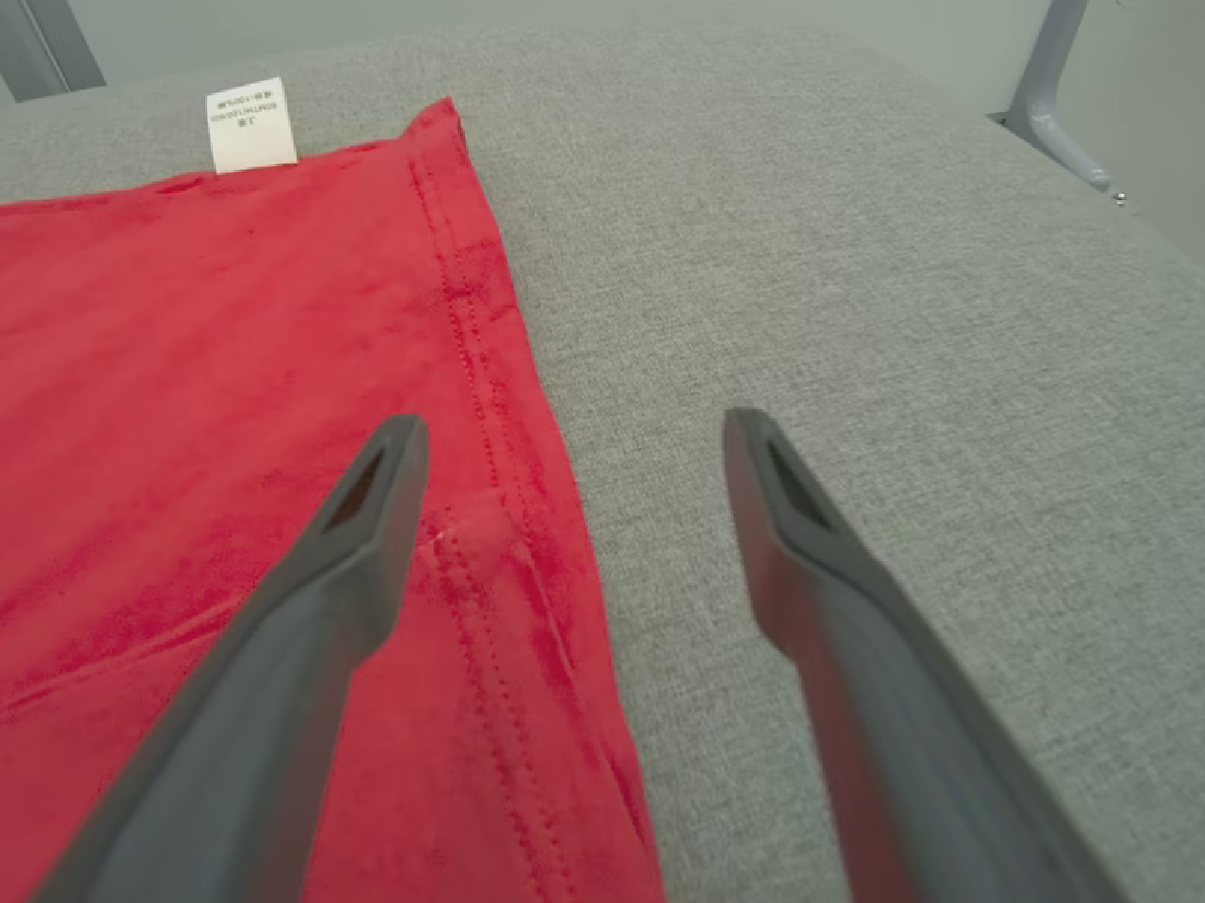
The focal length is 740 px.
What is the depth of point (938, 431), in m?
0.178
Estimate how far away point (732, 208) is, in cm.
24.2
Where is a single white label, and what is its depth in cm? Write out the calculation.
Location: (249, 125)
Edge pixels: (209, 133), (290, 119)
Apparent size = √((290 − 209)² + (133 − 119)²) = 82 px
Real size ≈ 2.7 cm
Depth = focal length × real size / apparent size = 740 × 2.7 / 82 = 24.4 cm
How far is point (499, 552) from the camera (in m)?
0.145
